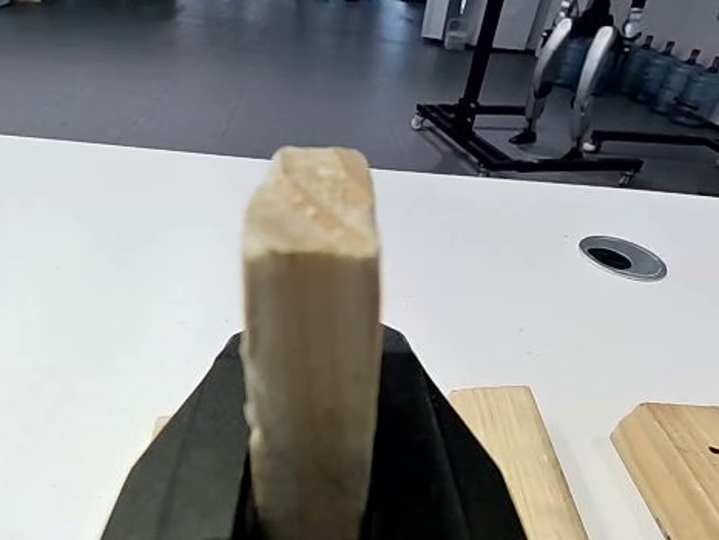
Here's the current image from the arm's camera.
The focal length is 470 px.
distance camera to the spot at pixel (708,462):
184 millimeters
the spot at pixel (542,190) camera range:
451 millimeters
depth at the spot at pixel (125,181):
366 millimeters
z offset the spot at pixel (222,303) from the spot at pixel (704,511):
93 millimeters
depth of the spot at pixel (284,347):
51 millimeters
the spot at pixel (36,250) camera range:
278 millimeters
